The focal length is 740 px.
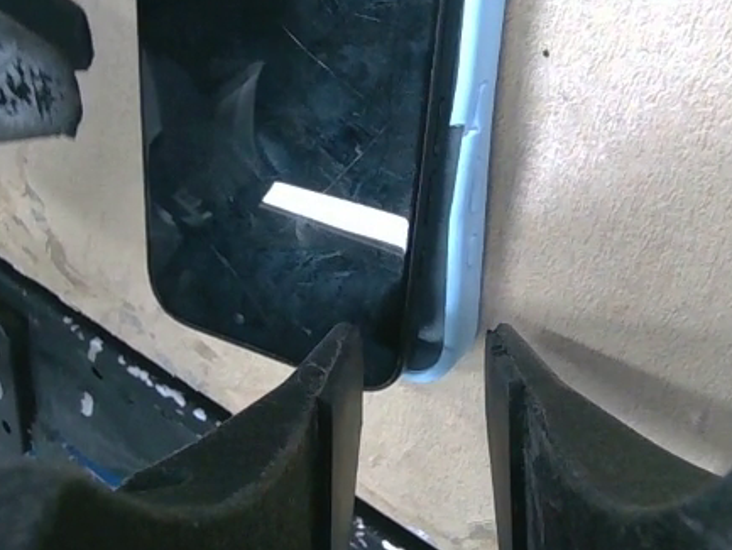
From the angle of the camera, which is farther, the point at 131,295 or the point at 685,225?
the point at 131,295

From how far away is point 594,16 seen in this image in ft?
0.403

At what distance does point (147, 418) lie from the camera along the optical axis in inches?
10.32

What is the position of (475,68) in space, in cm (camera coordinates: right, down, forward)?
(1.9, -3.6, 12.6)

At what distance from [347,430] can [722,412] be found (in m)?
0.072

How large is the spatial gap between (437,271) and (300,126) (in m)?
0.040

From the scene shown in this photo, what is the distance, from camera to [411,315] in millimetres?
149

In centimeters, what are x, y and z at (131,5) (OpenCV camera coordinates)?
(-6.0, -7.0, 19.5)

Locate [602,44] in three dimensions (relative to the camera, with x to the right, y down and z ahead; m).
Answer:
(0.041, -0.040, 0.124)

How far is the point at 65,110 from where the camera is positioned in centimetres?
12.6

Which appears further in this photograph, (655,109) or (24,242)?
(24,242)

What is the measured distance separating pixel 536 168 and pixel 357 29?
0.140 ft

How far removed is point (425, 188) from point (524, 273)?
1.19 inches

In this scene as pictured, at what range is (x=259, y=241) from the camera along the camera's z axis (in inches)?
6.47

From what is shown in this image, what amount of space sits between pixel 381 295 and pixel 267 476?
0.077 meters

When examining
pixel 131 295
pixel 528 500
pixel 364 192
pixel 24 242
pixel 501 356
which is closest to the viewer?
pixel 528 500

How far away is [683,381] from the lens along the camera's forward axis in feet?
0.450

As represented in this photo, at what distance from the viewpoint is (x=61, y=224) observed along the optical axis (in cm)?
25.7

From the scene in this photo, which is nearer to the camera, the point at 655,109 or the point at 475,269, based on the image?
the point at 655,109

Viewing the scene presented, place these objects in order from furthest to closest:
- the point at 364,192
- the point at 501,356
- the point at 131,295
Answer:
the point at 131,295, the point at 364,192, the point at 501,356

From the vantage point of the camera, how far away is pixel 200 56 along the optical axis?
15.7 centimetres

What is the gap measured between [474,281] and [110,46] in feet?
0.411

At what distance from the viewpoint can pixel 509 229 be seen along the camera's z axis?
149 mm
